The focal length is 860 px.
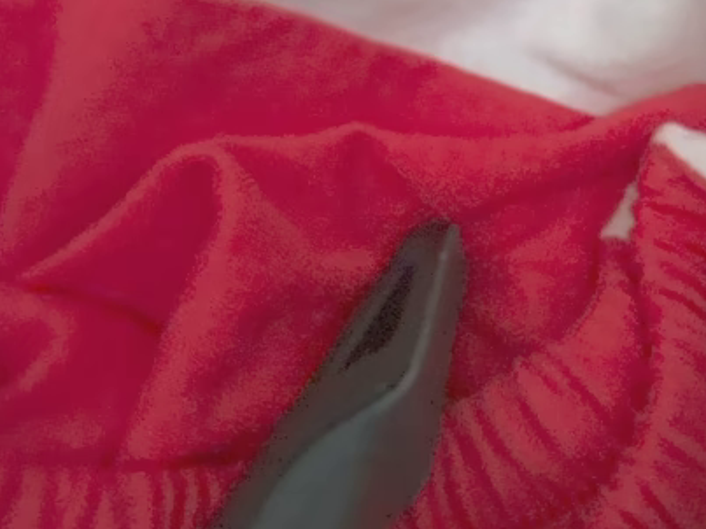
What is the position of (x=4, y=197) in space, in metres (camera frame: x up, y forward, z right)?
(0.009, 0.120, -0.042)

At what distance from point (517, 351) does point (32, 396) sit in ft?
0.193

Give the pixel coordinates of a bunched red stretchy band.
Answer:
[538, 482]

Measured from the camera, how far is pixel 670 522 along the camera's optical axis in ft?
0.301

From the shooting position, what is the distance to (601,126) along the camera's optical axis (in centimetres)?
9.7

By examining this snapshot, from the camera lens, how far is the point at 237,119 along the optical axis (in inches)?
4.29

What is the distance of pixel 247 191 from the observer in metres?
0.106

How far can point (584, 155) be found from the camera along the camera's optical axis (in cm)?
9.8

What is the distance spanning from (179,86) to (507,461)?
5.8 cm

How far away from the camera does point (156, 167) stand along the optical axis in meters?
0.109

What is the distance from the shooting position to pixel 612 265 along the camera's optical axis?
0.328ft

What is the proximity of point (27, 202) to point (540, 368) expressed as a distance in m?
0.064

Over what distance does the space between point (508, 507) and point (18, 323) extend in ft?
0.208

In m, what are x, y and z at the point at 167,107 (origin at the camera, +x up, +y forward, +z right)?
(0.019, 0.108, -0.021)

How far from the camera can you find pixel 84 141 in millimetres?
110
